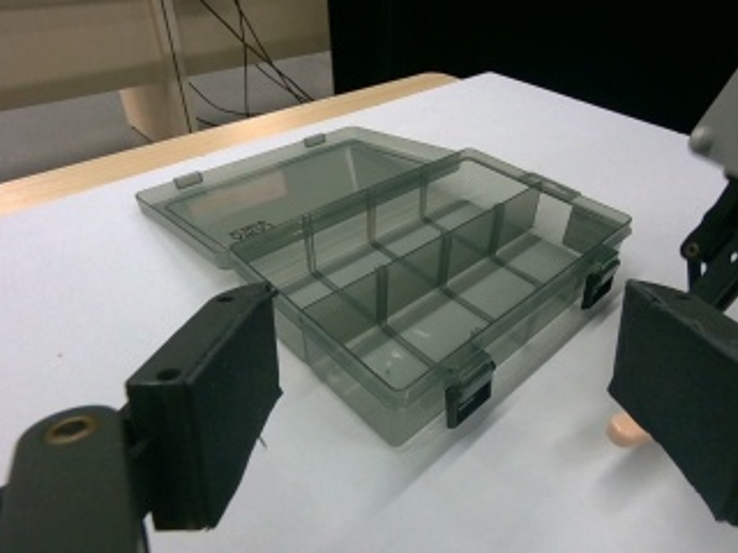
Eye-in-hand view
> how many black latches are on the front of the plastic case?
two latches
> how far away is pixel (363, 226) from the box located at (427, 286)
Give it in centimetres.
Around 10.1cm
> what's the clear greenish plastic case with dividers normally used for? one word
storage
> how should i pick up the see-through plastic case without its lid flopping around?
close the lid and latch it first
